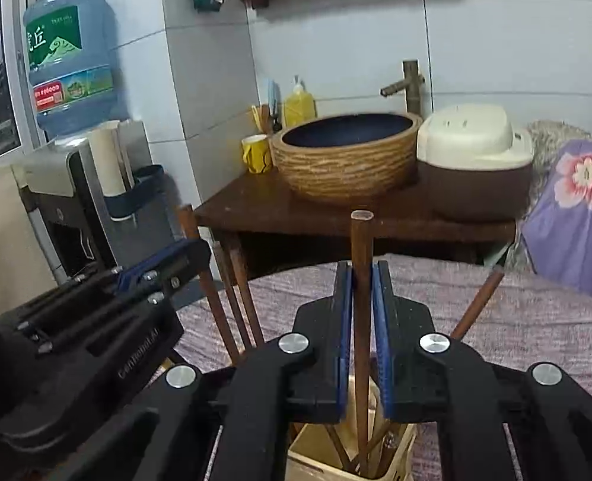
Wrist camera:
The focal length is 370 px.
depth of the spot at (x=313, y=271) around 0.619 metres
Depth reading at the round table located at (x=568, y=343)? around 0.344 metres
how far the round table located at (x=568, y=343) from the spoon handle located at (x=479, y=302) around 0.303 metres
